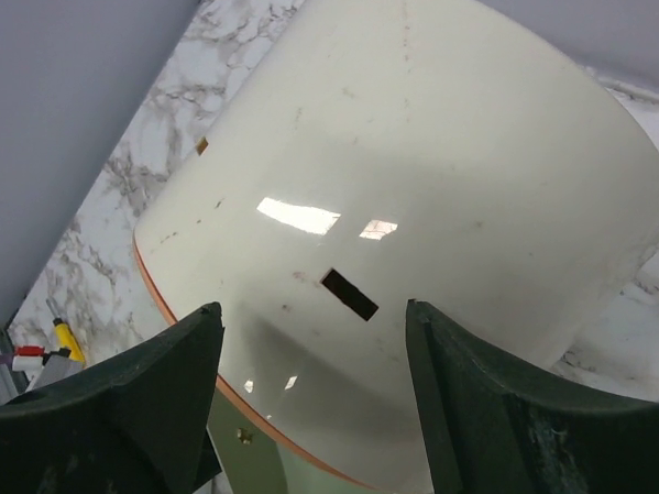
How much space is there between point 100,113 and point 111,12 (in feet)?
0.507

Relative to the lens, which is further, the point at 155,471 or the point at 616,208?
the point at 616,208

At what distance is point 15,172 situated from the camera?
0.673 meters

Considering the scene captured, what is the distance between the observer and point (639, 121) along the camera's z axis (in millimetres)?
336

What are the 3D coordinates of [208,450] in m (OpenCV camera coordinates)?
(-0.103, 0.174, 0.363)

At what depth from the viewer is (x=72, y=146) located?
70.8 centimetres

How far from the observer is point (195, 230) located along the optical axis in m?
0.178

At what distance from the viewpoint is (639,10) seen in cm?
29.3

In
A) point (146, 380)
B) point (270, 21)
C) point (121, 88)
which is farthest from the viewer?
point (121, 88)

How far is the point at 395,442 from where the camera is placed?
165 millimetres

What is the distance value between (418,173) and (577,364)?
255 millimetres

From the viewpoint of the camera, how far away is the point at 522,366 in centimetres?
8.7

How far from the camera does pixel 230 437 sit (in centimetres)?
37.3

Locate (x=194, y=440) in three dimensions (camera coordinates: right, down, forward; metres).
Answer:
(-0.037, 0.053, 0.116)

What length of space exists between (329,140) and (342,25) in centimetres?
4.7

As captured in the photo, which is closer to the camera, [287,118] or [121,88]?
[287,118]

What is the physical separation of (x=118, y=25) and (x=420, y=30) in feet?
2.242

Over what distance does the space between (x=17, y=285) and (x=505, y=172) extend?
0.881m

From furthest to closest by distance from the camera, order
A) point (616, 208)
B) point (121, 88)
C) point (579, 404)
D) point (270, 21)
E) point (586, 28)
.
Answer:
point (121, 88) > point (270, 21) > point (586, 28) > point (616, 208) > point (579, 404)

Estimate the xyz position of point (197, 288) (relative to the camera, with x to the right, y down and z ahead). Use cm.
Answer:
(-5.3, 1.7, 17.3)

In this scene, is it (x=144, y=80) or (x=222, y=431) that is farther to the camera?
(x=144, y=80)

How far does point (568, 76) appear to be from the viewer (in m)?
0.140

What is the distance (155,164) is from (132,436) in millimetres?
617
